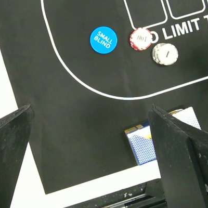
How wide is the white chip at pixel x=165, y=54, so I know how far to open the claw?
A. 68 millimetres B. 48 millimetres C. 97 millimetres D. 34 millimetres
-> B.
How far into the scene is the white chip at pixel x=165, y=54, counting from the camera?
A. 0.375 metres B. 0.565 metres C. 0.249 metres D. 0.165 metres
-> A.
